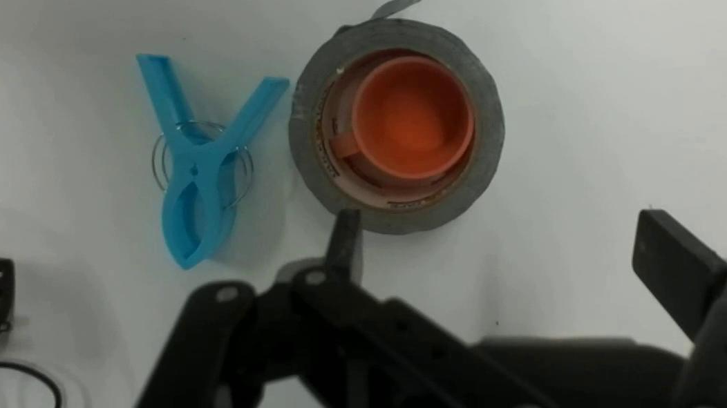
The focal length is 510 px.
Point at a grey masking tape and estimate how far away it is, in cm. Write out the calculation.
Location: (382, 36)
Opposite edges: (322, 46), (469, 206)
Span in pixels = √((469 - 322)² + (206 - 46)²) = 217 px
Actual span ≈ 10.1 cm
Distance = focal length × actual span / span in pixels = 510 × 10.1 / 217 = 23.7 cm
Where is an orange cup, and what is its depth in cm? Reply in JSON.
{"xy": [410, 132], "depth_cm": 27.3}
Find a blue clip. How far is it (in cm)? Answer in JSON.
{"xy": [200, 182], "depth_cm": 27.9}
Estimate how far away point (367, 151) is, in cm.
24.8
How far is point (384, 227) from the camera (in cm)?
24.5
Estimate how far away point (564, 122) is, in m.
0.27
